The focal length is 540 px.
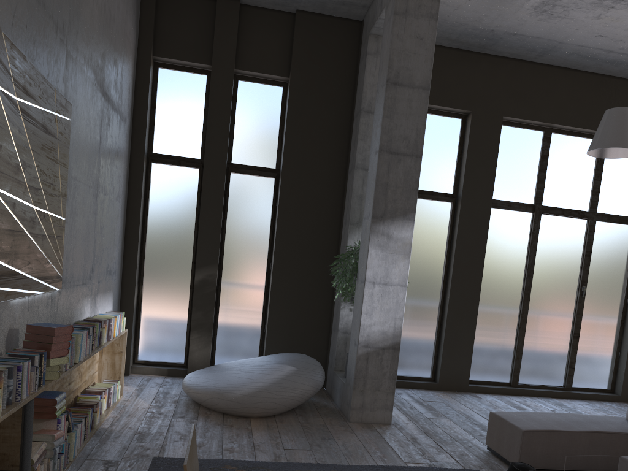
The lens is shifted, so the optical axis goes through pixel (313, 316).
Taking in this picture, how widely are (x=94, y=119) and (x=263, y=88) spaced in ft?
10.0

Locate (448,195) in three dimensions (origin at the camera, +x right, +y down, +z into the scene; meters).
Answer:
(2.07, -1.86, 8.30)

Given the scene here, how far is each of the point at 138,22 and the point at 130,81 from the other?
0.88 m

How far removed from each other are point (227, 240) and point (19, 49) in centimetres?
454

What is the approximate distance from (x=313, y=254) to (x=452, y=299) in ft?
7.75

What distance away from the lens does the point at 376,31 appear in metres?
6.78

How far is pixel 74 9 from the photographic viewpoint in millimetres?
4312

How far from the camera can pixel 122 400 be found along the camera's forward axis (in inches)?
241

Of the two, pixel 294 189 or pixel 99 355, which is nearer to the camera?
pixel 99 355

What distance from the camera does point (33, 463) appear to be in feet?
11.2

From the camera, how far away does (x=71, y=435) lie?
4225 millimetres

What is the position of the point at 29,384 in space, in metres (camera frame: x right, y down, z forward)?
(-1.68, 0.40, 3.17)

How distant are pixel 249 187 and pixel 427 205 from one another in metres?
2.76

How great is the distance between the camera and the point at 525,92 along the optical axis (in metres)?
8.14

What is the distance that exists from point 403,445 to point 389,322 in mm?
1392

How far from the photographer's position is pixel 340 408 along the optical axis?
6.66m

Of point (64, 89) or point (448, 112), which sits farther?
point (448, 112)

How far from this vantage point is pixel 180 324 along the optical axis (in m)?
7.72

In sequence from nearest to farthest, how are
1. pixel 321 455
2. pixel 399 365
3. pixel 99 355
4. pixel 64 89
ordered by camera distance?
pixel 64 89 → pixel 321 455 → pixel 99 355 → pixel 399 365

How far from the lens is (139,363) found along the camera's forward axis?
7649mm

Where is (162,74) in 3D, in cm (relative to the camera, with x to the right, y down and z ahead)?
(-207, -329, 732)

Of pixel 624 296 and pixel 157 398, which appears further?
pixel 624 296

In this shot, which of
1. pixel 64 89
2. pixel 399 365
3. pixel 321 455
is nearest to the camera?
pixel 64 89
